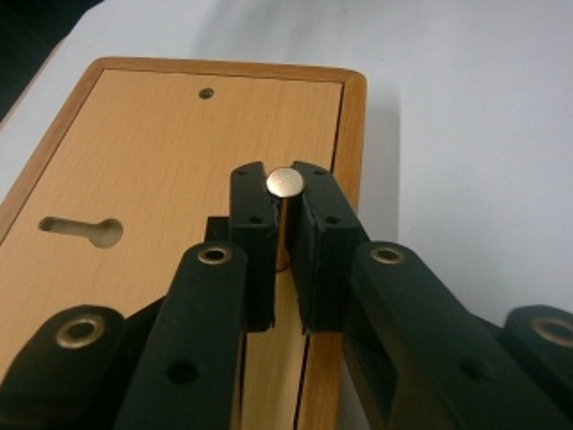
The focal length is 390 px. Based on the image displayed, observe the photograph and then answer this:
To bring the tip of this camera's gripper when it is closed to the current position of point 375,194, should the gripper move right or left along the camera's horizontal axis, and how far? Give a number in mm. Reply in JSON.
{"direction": "right", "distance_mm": 37}

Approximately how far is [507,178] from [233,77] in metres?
0.107

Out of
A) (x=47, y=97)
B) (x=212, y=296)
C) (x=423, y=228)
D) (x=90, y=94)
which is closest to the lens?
(x=212, y=296)

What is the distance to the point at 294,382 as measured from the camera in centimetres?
9.6

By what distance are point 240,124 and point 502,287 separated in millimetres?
100

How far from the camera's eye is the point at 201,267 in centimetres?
6.8

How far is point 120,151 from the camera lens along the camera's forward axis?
0.452ft

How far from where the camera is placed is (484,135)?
14.1 cm

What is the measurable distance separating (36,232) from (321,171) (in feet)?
0.300

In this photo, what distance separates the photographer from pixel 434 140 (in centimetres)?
15.0

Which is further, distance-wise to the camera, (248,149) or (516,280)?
(248,149)

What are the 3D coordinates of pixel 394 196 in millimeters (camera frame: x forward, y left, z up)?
(144, -39, 7)

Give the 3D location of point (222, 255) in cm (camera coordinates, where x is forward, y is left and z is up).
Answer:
(7.3, 1.2, -0.8)

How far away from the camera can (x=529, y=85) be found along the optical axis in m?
0.145

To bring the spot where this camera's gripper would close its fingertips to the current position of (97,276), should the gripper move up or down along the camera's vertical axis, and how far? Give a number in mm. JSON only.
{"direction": "down", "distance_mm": 23}

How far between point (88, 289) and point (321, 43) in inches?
6.99

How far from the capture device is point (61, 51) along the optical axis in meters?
0.449

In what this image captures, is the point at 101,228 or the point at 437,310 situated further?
the point at 101,228

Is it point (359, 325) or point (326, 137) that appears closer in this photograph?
point (359, 325)

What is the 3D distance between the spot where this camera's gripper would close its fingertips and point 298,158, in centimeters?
3.4

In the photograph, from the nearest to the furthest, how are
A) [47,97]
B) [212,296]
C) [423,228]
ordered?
[212,296], [423,228], [47,97]

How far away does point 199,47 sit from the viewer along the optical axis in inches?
11.16

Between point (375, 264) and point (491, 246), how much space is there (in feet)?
0.212

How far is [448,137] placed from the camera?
0.484ft

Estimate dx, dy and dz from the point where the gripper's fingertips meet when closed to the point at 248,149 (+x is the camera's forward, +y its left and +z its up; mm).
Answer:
(31, 9, 19)

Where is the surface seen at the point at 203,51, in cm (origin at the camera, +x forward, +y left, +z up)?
(27.7, 6.1, 11.9)

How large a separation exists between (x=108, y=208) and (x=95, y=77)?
0.072 m
